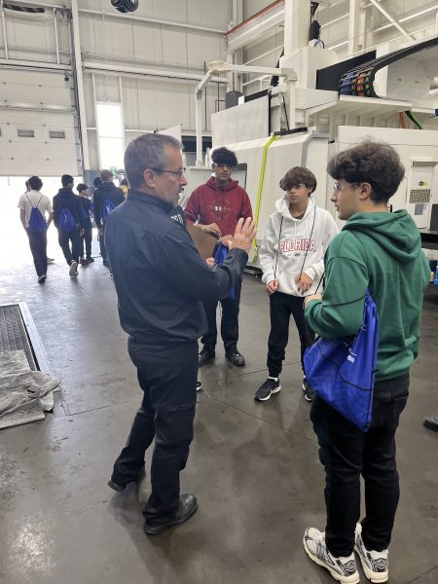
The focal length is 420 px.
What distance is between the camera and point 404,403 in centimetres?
140

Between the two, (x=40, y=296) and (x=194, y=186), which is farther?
(x=194, y=186)

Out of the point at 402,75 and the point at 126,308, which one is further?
the point at 402,75

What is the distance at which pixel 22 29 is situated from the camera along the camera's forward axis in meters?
11.0

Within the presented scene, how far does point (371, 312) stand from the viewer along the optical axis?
1.22m

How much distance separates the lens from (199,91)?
7.13 metres

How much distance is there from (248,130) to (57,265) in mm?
4394

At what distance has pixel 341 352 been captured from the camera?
1.32 metres

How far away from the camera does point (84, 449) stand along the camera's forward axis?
239cm

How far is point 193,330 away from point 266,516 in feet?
3.06

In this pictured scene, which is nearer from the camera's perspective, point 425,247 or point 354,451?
point 354,451

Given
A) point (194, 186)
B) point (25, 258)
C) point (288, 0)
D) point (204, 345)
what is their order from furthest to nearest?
point (25, 258) > point (194, 186) > point (288, 0) > point (204, 345)

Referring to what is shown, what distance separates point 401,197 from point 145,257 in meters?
5.00

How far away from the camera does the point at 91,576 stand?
1.60 meters

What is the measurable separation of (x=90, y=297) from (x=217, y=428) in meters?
3.72

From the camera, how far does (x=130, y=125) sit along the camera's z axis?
12578mm

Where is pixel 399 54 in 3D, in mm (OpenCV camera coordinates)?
(2087, -2740, 4863)

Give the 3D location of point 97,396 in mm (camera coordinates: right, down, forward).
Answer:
(-868, 750, 3014)

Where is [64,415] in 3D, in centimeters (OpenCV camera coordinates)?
(-101, 81, 277)

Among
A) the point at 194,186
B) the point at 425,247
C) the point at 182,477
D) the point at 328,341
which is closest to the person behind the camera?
the point at 328,341

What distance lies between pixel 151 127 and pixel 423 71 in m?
9.03

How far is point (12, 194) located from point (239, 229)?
12681mm

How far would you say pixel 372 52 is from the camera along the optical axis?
5535 millimetres
